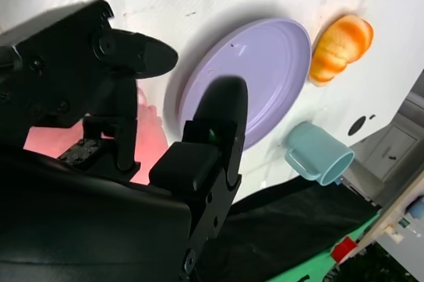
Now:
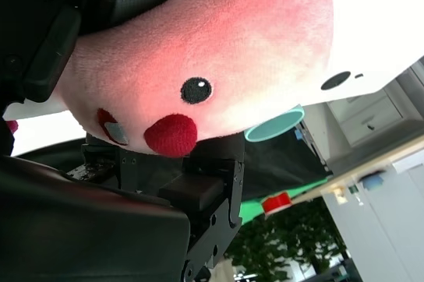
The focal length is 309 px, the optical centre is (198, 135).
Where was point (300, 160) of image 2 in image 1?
[348, 203]
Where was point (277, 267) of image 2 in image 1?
out of view
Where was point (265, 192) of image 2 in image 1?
[331, 241]
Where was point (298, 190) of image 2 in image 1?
[358, 231]
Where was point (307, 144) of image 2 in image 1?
[347, 187]
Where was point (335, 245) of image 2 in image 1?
out of view
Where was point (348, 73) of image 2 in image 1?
[364, 117]
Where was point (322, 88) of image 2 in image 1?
[349, 134]
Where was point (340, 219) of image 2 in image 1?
[406, 258]
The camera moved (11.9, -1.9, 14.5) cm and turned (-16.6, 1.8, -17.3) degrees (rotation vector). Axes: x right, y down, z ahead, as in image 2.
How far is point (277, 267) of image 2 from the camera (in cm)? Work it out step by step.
Match in image 1: out of view, so can't triangulate
Depth ~ 448.1 cm
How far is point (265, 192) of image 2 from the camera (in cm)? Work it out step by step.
Match in image 1: (331, 241)
Lens distortion: small
With the camera's turn undone = (331, 241) rotated by (16.6, -1.8, 17.3) degrees = (290, 178)
Disparity in x = 290 - 265 = 25 px
Pixels from centre = 290 - 198 = 92 px
Depth = (focal length * move right - pixels from centre * move ahead) / disparity = (309 * 11.9 - 92 * 14.5) / 25 = (3677.1 - 1334) / 25 = 2343.1 / 25 = 93.7 cm
